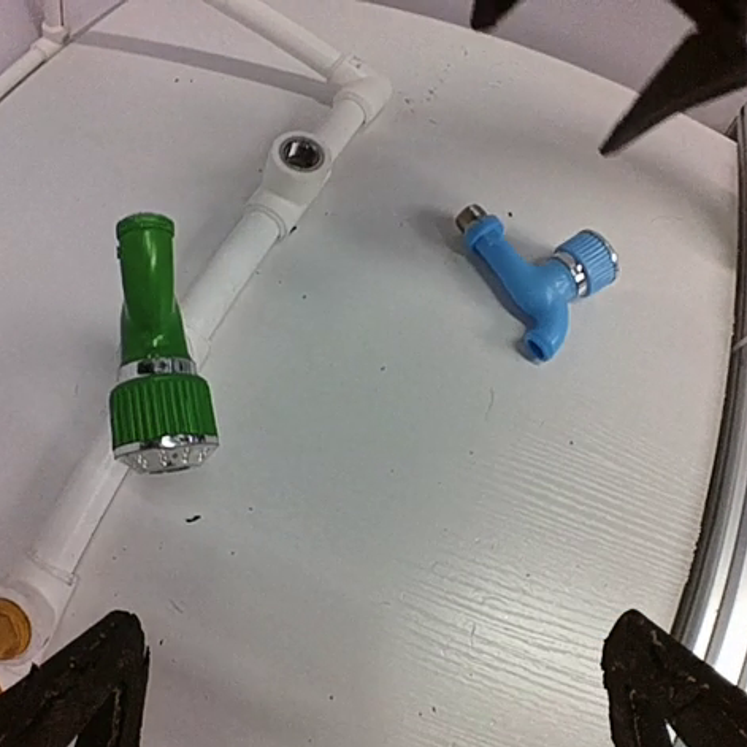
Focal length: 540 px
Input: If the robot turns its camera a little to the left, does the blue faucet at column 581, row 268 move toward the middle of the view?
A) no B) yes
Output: A) no
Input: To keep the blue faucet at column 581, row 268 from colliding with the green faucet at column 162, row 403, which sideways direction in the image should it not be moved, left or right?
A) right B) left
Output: B) left
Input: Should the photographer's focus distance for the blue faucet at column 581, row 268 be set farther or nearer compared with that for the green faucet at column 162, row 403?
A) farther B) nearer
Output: A) farther
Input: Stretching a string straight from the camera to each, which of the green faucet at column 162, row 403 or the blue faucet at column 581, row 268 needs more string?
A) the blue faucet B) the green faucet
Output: A) the blue faucet
